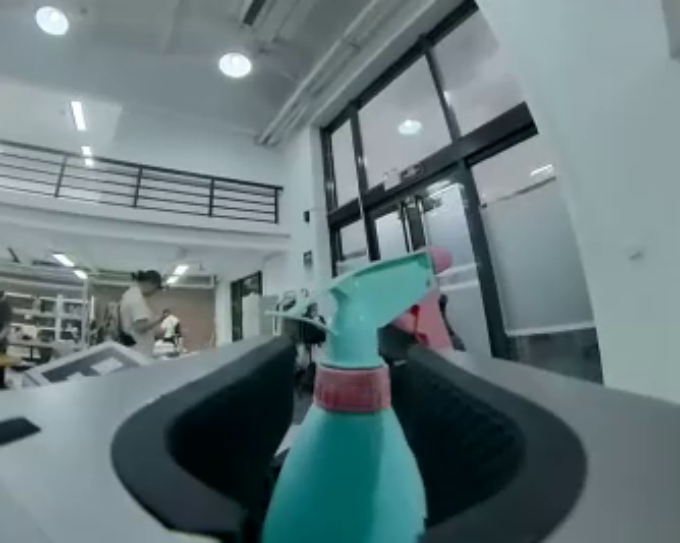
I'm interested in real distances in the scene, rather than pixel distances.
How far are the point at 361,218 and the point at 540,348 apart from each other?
2538 mm

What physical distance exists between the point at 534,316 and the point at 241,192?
4.211m

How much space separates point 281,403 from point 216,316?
247.55 inches

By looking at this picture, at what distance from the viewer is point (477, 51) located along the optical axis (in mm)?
2392

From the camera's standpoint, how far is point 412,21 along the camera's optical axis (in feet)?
8.537

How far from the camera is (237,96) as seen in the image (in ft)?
13.255

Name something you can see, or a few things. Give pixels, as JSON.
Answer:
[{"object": "bottle", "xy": [345, 501]}]

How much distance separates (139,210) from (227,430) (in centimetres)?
457.9

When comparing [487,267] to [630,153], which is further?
[487,267]

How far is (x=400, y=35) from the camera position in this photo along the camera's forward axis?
277.9 cm

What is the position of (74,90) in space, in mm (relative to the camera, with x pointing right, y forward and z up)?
(-3883, 3083, 2321)

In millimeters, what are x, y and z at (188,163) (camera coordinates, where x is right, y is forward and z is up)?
(-2292, 4129, 1519)

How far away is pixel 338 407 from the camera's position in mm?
115

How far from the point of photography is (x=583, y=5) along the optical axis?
1.328 metres

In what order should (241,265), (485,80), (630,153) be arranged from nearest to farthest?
1. (630,153)
2. (485,80)
3. (241,265)

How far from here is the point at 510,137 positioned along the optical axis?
7.610 ft

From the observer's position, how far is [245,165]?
466.1 cm

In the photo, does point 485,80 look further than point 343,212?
No
